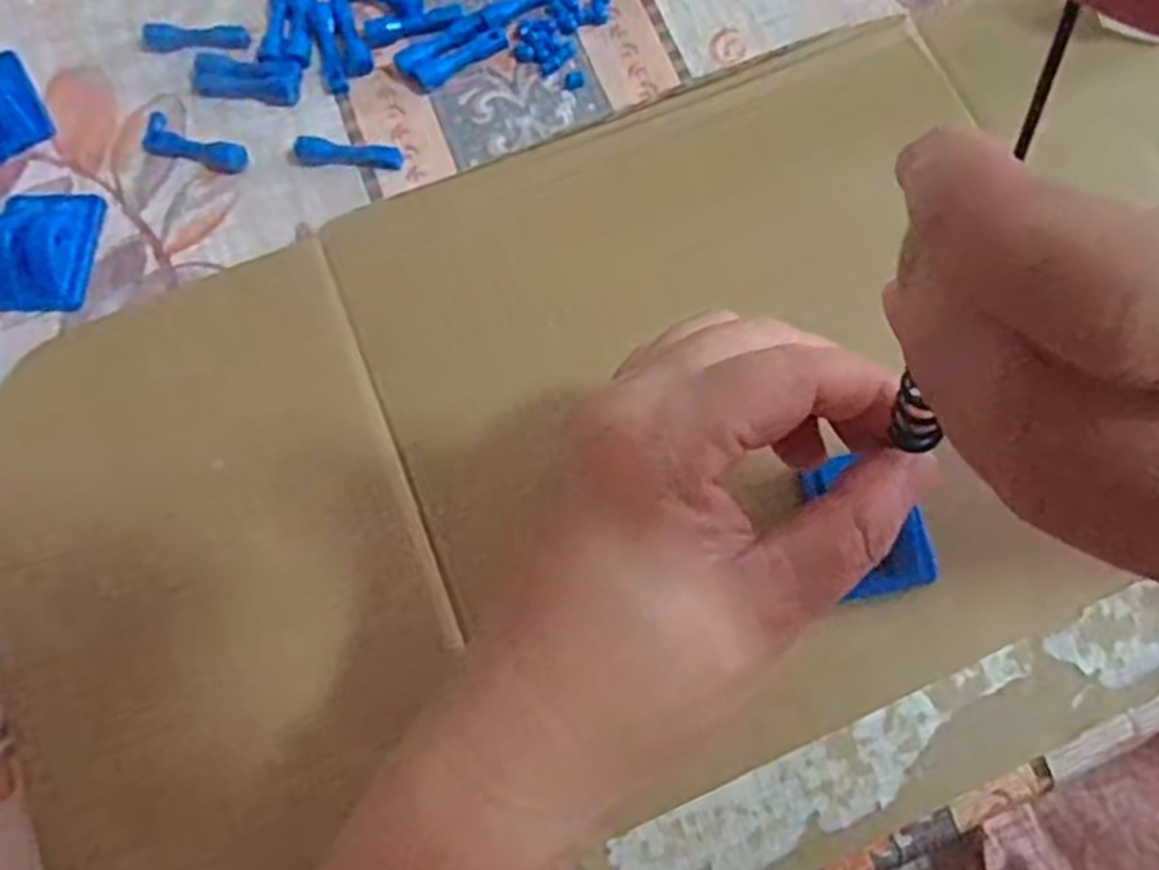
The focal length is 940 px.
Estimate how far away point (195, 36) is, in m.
0.355
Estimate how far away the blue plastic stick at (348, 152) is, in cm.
34.2
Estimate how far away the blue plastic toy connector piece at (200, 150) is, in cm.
34.3
